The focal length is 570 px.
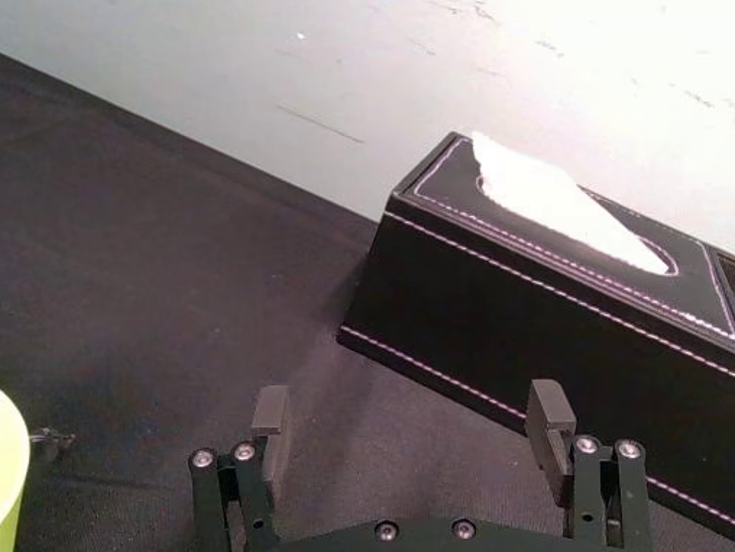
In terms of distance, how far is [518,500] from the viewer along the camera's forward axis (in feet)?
0.863

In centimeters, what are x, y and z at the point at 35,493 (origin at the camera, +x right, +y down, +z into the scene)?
(-11.8, 7.7, 20.1)

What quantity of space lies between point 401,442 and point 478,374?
5.4cm

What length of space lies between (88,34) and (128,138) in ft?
1.414

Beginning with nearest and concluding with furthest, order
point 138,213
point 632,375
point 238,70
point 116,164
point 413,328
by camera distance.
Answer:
point 632,375 < point 413,328 < point 138,213 < point 116,164 < point 238,70

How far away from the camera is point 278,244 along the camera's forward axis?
0.376m

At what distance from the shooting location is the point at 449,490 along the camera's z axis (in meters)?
0.256

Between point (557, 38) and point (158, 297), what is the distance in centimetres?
47.5

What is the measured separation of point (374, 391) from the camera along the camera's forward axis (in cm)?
29.3

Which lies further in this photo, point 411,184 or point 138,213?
point 138,213

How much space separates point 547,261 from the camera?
25.5 centimetres

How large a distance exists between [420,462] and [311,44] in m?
0.537

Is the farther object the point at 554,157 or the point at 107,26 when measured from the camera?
the point at 107,26

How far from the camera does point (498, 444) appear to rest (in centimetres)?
28.9

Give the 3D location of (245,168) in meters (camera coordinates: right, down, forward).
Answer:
(-0.095, -0.083, 0.445)

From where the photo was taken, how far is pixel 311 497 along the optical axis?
23.3cm

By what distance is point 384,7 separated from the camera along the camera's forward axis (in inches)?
24.16

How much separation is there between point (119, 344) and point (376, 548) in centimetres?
19.2

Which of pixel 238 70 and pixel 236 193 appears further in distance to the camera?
pixel 238 70

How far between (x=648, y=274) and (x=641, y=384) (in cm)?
5.5

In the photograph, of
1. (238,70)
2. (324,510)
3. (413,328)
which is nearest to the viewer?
(324,510)

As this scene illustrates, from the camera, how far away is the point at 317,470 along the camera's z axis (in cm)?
24.4

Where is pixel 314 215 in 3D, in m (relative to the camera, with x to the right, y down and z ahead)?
(-0.039, -0.044, 0.420)
